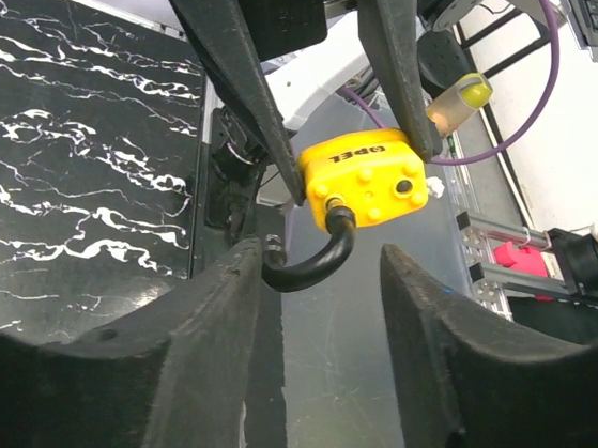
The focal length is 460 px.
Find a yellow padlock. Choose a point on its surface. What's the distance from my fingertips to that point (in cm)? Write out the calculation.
Where the fingertips would meet: at (318, 250), depth: about 14.9 cm
Yellow padlock: at (363, 169), depth: about 16.9 cm
Forward = object depth - fingertip depth = 16.9 - 14.9 = 2.0 cm
Right of the fingertips: about 1.6 cm
Down from the fingertips: about -2.7 cm
Distance = sqrt(forward^2 + right^2 + down^2) = sqrt(2.0^2 + 1.6^2 + (-2.7)^2) = 3.7 cm
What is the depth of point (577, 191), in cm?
237.9
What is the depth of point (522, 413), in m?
0.051
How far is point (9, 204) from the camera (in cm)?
48.0
